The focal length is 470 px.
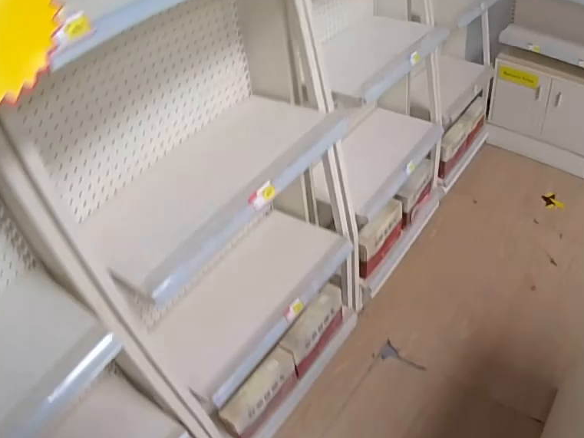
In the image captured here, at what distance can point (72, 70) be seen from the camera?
775 millimetres

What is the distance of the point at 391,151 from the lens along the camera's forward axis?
1757 millimetres

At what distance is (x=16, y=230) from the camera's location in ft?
2.549

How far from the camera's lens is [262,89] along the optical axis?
3.954 feet
